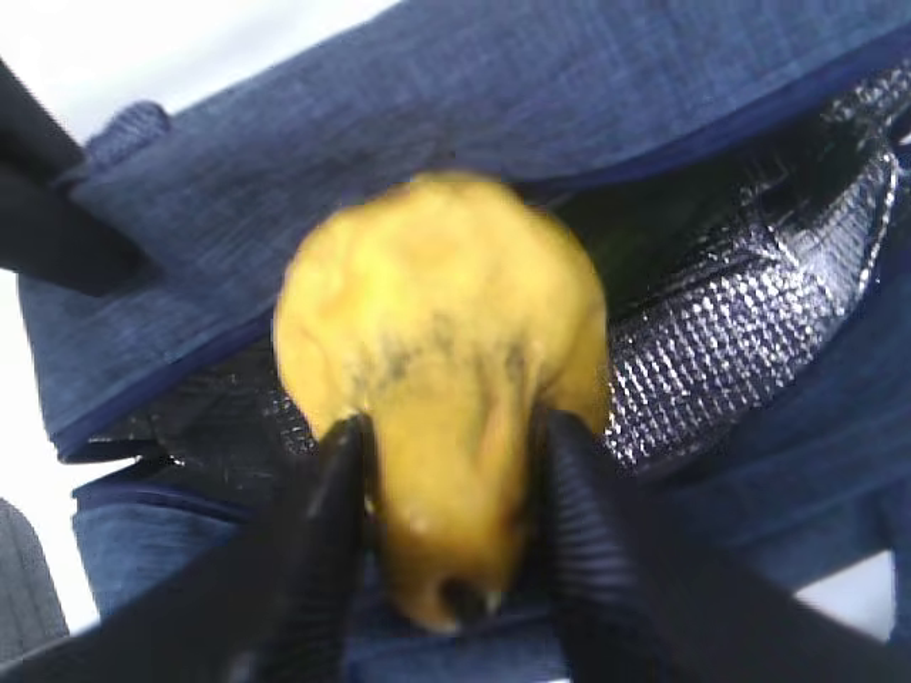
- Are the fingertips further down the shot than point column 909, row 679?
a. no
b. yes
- a
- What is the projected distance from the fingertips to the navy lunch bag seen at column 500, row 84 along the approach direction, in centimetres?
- 2.1 cm
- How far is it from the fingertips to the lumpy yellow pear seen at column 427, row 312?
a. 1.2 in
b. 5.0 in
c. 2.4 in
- a
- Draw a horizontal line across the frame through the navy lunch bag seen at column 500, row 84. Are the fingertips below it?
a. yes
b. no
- a
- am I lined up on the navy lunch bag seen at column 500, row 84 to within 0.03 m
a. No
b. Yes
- a
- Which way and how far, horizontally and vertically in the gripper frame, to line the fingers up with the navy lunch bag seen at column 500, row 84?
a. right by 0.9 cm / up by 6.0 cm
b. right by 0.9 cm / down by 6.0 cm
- a
